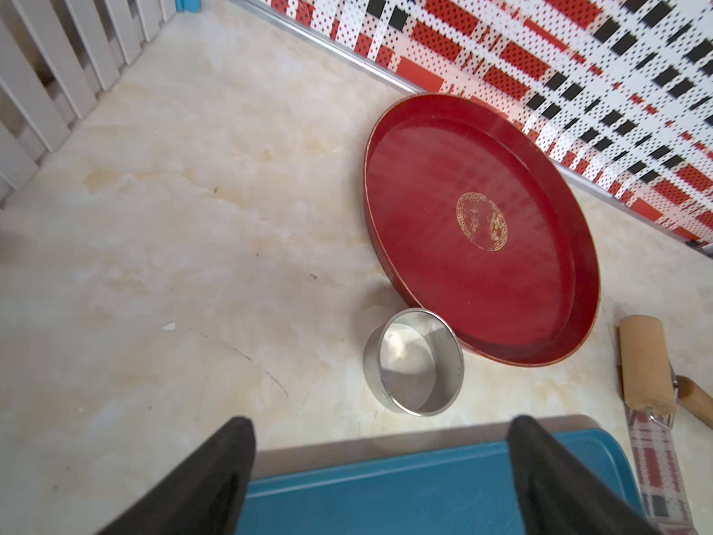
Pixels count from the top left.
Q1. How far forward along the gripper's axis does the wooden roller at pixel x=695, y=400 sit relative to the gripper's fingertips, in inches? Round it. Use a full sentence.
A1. In the gripper's forward direction, the gap from the tips to the wooden roller at pixel x=695, y=400 measures 7in.

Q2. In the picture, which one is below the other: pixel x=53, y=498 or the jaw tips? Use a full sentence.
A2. In the picture, pixel x=53, y=498 is below the jaw tips.

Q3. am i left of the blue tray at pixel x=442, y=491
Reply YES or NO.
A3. YES

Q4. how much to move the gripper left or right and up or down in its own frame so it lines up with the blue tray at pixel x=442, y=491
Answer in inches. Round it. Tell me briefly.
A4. Move 2in to the right and 6in down.

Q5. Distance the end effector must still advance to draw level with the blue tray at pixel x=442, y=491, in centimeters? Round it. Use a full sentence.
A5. The axial distance from the jaws to the blue tray at pixel x=442, y=491 is 6cm.

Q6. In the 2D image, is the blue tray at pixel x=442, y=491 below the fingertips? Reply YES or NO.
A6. YES.

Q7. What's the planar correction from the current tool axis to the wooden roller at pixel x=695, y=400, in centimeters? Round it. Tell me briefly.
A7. The gripper should go 36cm to the right and 19cm down.

